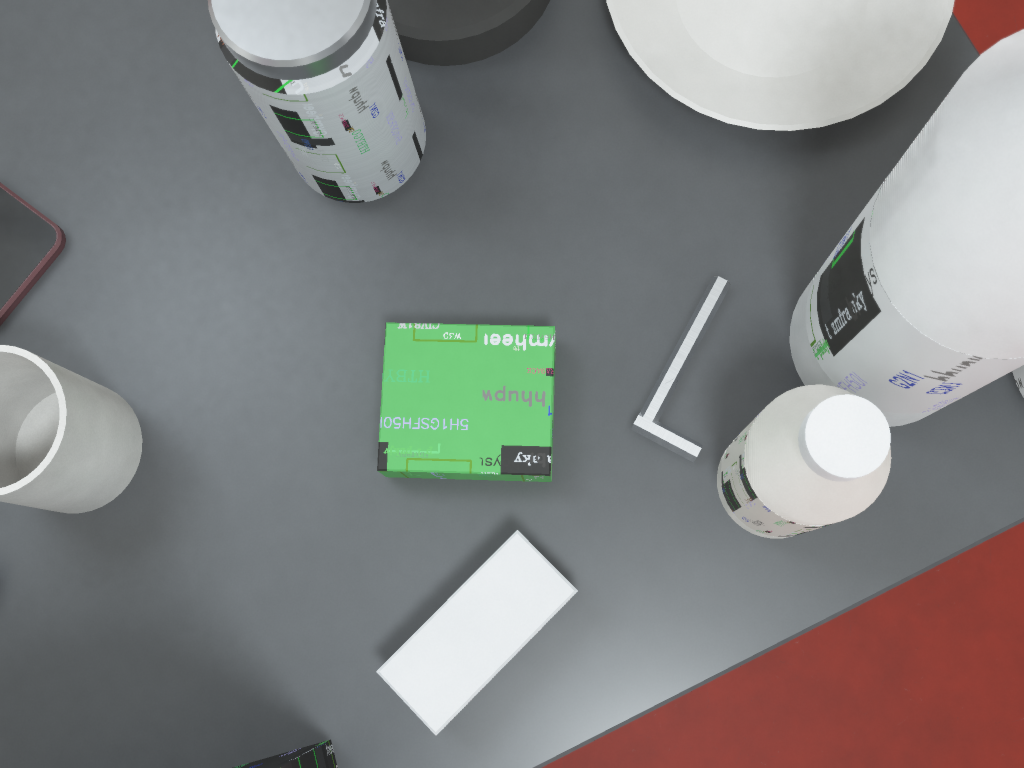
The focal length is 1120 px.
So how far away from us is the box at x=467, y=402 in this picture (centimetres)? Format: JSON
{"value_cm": 53.3}
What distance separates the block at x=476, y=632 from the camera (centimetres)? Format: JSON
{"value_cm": 50.6}
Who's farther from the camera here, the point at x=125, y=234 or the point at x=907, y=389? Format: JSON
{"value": "point at x=125, y=234"}
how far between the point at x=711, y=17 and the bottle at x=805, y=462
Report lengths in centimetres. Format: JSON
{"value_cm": 28.6}
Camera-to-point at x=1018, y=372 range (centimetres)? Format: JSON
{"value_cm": 53.8}
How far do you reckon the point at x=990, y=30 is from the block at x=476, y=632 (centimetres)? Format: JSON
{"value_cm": 137.7}
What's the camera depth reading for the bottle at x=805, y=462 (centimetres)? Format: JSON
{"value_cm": 41.1}
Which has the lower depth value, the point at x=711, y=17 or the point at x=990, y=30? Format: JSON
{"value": "point at x=711, y=17"}
